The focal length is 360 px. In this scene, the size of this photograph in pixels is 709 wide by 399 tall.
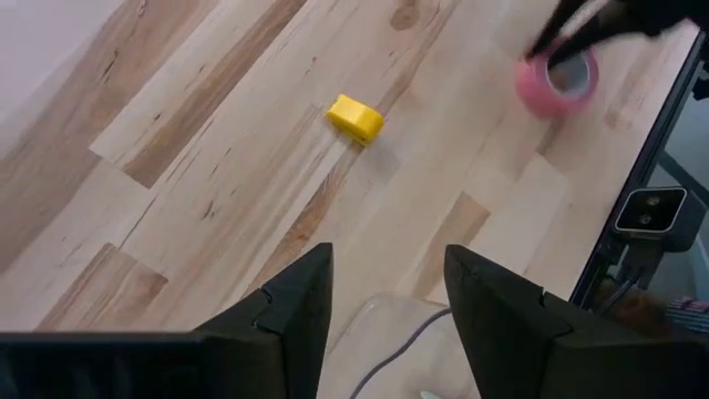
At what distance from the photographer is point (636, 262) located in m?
0.287

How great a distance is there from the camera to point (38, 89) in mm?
220

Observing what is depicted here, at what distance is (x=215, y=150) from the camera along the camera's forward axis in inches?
9.57

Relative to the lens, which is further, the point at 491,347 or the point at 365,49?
the point at 365,49

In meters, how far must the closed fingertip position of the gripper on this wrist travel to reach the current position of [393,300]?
0.166

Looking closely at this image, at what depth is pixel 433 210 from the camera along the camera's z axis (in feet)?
0.916

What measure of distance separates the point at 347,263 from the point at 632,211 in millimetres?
250

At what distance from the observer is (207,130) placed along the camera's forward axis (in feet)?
0.796

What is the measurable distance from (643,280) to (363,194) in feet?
0.755

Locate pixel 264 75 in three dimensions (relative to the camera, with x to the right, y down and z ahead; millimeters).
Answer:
(-66, -90, 255)

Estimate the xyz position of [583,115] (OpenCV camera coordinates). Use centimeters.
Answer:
(20.6, -7.9, 32.4)

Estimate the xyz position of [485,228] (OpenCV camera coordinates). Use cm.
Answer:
(10.4, 2.1, 28.9)

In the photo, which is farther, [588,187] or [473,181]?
[588,187]

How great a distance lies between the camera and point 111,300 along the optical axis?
22.1cm

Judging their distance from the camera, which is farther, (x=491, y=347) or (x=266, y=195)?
(x=266, y=195)

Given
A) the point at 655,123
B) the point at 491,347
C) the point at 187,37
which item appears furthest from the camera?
the point at 655,123

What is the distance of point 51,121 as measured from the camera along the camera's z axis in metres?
0.220

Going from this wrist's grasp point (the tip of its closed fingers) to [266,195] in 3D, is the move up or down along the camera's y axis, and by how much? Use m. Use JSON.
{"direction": "up", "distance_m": 0.024}

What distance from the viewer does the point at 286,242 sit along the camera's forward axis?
0.820 feet

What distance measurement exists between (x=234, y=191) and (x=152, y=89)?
3.37 inches

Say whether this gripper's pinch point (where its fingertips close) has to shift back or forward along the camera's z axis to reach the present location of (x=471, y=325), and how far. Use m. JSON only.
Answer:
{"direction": "back", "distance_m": 0.024}

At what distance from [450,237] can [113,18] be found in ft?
0.921

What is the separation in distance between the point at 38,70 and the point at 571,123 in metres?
0.402

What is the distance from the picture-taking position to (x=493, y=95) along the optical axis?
0.301 metres

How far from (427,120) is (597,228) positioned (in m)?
0.185

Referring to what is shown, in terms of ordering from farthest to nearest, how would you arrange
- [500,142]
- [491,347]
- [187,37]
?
[500,142] > [187,37] > [491,347]

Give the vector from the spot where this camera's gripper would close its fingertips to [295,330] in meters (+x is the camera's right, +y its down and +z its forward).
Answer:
(-0.021, 0.004, -0.045)
